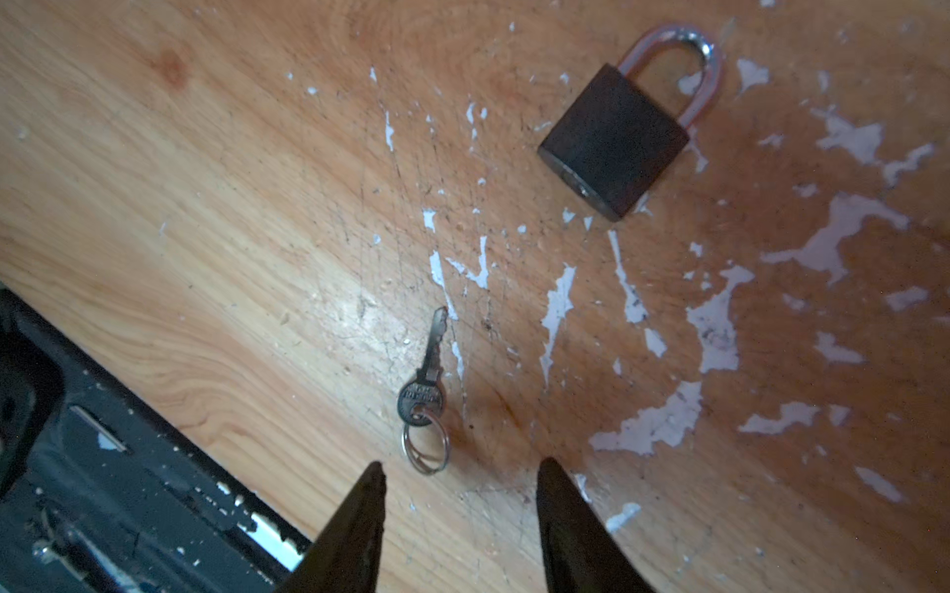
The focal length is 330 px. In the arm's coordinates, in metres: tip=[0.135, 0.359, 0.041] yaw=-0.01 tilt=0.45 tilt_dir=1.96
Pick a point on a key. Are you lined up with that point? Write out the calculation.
Key: at (420, 392)
Where the gripper would land: (473, 432)
Offset right in the image ~ -0.018 m
Offset up in the image ~ 0.014 m
Image right, in the arm's axes = (cos(yaw), sin(yaw)) = (cos(-0.01), sin(-0.01)) = (1.000, -0.010)
Image up, in the arm's axes = (-sin(yaw), cos(yaw)) = (0.010, 1.000)
Move = offset right * image right + offset up * image up = -0.018 * (1.000, -0.010) + 0.014 * (0.010, 1.000) = (-0.018, 0.014) m
Goal = tip + move = (0.135, 0.359) + (-0.018, 0.014) = (0.117, 0.373) m
Length of the move = sqrt((-0.018)**2 + 0.014**2) = 0.023 m
Lined up (within 0.02 m)? 0.023 >= 0.02, so no
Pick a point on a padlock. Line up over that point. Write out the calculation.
Padlock: at (615, 141)
Where the gripper would land: (473, 432)
Offset right in the image ~ 0.042 m
Offset up in the image ~ 0.088 m
Image right, in the arm's axes = (cos(yaw), sin(yaw)) = (cos(-0.01), sin(-0.01)) = (1.000, -0.010)
Image up, in the arm's axes = (-sin(yaw), cos(yaw)) = (0.010, 1.000)
Move = offset right * image right + offset up * image up = 0.042 * (1.000, -0.010) + 0.088 * (0.010, 1.000) = (0.043, 0.088) m
Goal = tip + move = (0.135, 0.359) + (0.043, 0.088) = (0.178, 0.447) m
Length of the move = sqrt(0.043**2 + 0.088**2) = 0.098 m
Already lined up (within 0.02 m)? 0.098 >= 0.02, so no
